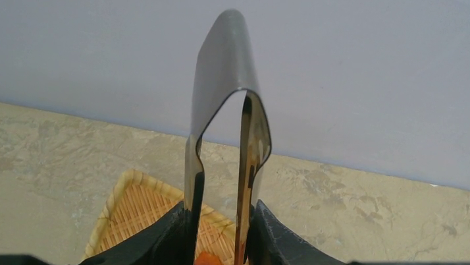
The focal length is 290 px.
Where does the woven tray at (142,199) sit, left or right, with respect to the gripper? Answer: Left.
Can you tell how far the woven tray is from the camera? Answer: 10.8 inches.
